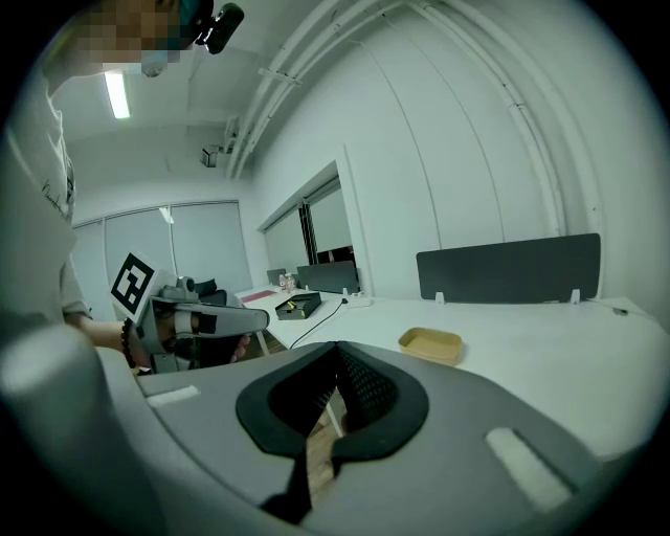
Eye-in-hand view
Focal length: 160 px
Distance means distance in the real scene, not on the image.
measured distance pixel (210, 207) to pixel (358, 133): 2.568 meters.
pixel (358, 133) z distance from camera: 0.905 meters.
closest between pixel (393, 243) and pixel (258, 236): Pixel (393, 243).
farther one between pixel (210, 207) and pixel (345, 292): Pixel (210, 207).
greater camera distance (pixel (324, 402), pixel (444, 148)): Pixel (444, 148).
d(pixel (345, 292), pixel (393, 243)): 0.478 meters.
